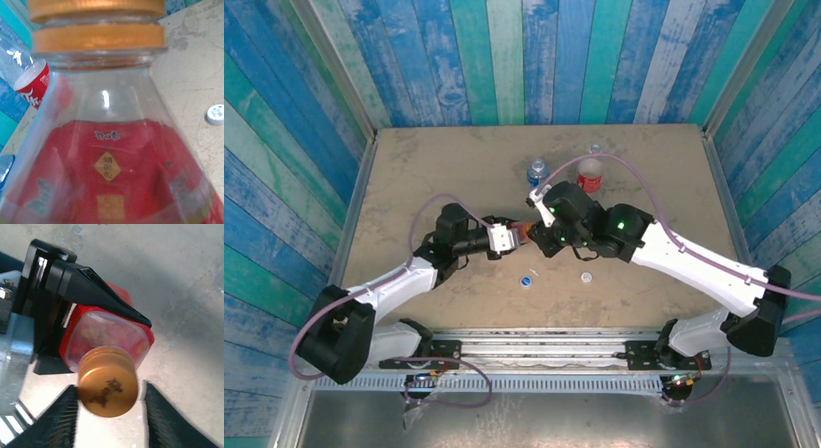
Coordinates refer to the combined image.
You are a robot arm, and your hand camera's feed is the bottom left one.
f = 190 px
**Question:** Is the red bottle seen at x=108, y=329 within 3cm of the gripper's line of approach?
**Answer:** Yep.

**Question:** vertical offset, wrist-cam image, gripper line to the orange-brown cap seen at x=108, y=382
**Answer:** Up 1.0cm.

**Question:** Question for the scene: gripper goes 1.8cm ahead in its facing direction — is the red bottle seen at x=108, y=329 still beyond it?
**Answer:** Yep.

